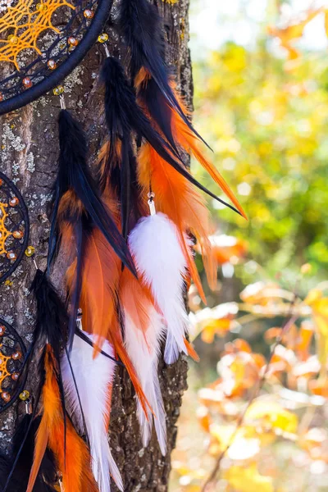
The feather at (78,210) measures 3.3 centimeters across.
The span of the black feather at (50,328) along its longest direction is 11.3 centimeters.
Of the feather at (78,210) and the yellow leaf at (272,416), the shallower in depth is the feather.
